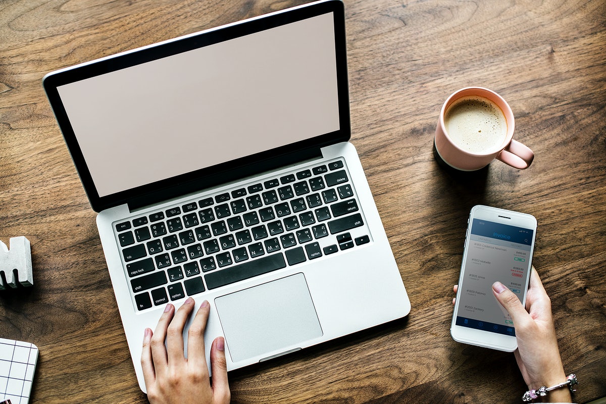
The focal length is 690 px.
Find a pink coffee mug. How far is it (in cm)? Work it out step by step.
Position in the image: (486, 155)
Edges: (437, 121), (532, 158)
Apparent span = √((532 − 437)² + (158 − 121)²) = 102 px
Real span ≈ 11.0 cm
Depth = focal length × real span ÷ apparent span = 690 × 11.0 ÷ 102 = 74.4 cm
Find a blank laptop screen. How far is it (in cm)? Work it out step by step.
Position in the image: (205, 105)
Edges: (79, 141), (334, 68)
Apparent span = √((334 − 79)² + (141 − 68)²) = 265 px
Real span ≈ 27.2 cm
Depth = focal length × real span ÷ apparent span = 690 × 27.2 ÷ 265 = 70.8 cm
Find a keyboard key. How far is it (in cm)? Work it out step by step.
Position in the image: (245, 270)
Edges: (206, 282), (284, 259)
Apparent span = √((284 − 206)² + (282 − 259)²) = 81 px
Real span ≈ 8.8 cm
Depth = focal length × real span ÷ apparent span = 690 × 8.8 ÷ 81 = 75.0 cm
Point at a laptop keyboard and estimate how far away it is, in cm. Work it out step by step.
Position in the image: (239, 234)
Edges: (126, 267), (355, 200)
Apparent span = √((355 − 126)² + (267 − 200)²) = 239 px
Real span ≈ 26.1 cm
Depth = focal length × real span ÷ apparent span = 690 × 26.1 ÷ 239 = 75.4 cm
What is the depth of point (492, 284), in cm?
75.5
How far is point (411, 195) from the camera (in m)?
0.797
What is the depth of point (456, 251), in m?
0.783
